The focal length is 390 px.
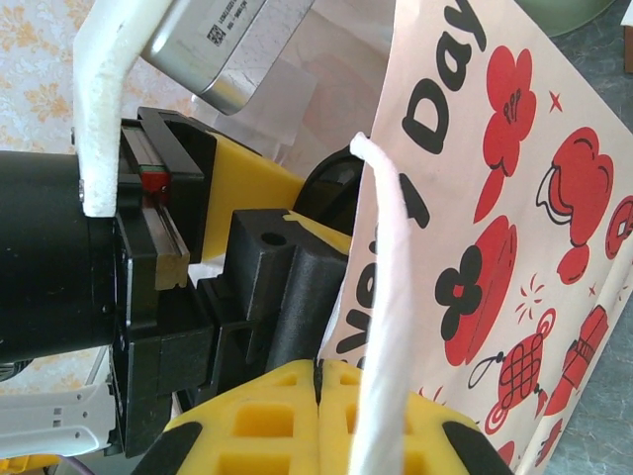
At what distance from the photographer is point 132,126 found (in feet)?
0.428

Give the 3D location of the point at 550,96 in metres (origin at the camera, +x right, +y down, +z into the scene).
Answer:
(0.082, -0.049, 0.137)

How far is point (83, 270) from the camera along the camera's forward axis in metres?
0.092

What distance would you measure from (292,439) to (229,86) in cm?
7.7

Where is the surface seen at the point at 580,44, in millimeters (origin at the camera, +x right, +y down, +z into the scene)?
(220, -161, 324)

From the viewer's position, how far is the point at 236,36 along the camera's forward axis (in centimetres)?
8.8

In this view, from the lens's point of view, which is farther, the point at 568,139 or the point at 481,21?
the point at 568,139

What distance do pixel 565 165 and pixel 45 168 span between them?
17.8cm

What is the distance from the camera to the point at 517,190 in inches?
5.53

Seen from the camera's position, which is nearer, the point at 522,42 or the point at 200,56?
the point at 200,56

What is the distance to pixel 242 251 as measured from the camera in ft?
0.307

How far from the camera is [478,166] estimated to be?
123 mm

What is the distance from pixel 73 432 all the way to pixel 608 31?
603mm

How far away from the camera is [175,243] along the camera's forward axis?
0.276ft

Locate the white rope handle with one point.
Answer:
(388,296)

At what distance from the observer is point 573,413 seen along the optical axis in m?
0.275

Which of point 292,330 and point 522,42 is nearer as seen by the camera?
point 292,330

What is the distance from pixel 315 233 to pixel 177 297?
0.126ft
